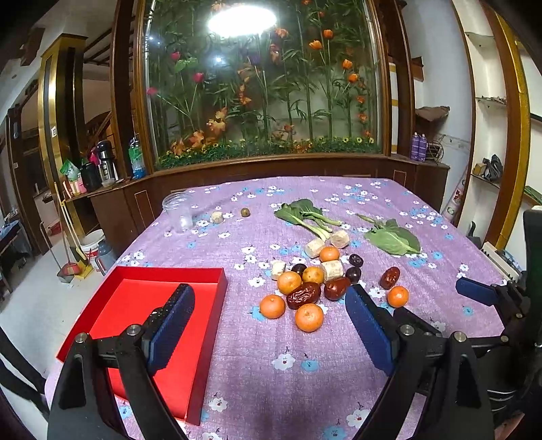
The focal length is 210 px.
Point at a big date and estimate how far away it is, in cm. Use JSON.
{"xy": [304, 294], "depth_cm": 26.8}
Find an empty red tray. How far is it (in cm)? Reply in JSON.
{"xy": [142, 298], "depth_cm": 29.6}
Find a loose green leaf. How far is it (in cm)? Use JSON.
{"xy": [393, 239], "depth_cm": 37.5}
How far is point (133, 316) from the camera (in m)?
0.260
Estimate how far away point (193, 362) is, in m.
0.204
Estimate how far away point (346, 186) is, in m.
0.686
